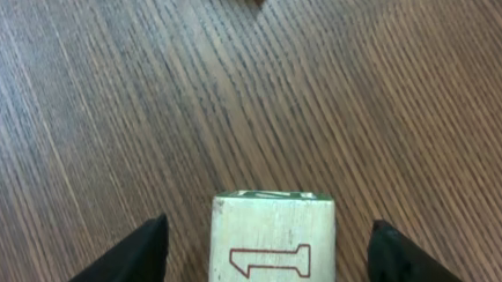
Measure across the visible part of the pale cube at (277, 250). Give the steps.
True size ≈ 2.9 cm
Opposite edges: (211, 250), (334, 250)
Apparent size = 334 - 211 = 123 px
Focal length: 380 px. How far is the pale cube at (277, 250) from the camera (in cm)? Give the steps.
Depth = focal length × true size / apparent size = 380 × 2.9 / 123 = 9.0 cm
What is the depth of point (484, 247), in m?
0.116
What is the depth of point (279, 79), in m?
0.126
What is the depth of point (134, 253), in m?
0.073
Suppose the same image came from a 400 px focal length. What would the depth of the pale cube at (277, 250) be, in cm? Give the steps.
Depth = focal length × true size / apparent size = 400 × 2.9 / 123 = 9.4 cm
